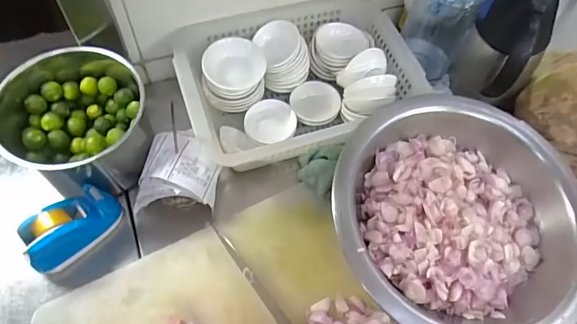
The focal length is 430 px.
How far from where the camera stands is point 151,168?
520 mm

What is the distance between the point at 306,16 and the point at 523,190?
1.290 ft

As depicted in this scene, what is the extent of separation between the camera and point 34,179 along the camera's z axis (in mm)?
596

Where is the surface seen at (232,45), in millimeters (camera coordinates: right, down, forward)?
(-78, -163, 604)

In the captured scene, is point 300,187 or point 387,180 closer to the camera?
point 387,180

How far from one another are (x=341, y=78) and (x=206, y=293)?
34.7cm

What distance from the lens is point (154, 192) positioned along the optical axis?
1.747 feet

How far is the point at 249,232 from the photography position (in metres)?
0.550

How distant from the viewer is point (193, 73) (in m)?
0.573

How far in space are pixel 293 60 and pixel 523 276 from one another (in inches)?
16.10

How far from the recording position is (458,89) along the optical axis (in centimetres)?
66.6

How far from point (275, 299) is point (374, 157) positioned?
213 millimetres

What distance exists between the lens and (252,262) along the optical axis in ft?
1.735

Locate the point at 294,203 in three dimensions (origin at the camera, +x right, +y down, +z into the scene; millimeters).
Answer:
(8, 55, 578)

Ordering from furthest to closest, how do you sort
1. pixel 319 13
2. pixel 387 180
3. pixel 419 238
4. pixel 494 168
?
pixel 319 13, pixel 494 168, pixel 387 180, pixel 419 238

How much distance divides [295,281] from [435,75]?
0.387 m

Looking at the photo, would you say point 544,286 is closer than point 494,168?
Yes

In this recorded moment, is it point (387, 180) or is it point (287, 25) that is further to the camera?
point (287, 25)

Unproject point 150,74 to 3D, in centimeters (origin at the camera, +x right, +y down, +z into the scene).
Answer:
(-21.3, -13.5, 66.5)

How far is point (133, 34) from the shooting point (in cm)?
59.2

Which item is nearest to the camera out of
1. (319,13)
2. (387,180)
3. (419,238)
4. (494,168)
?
(419,238)

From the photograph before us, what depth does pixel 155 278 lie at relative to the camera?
515mm

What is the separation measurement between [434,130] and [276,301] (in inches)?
12.40
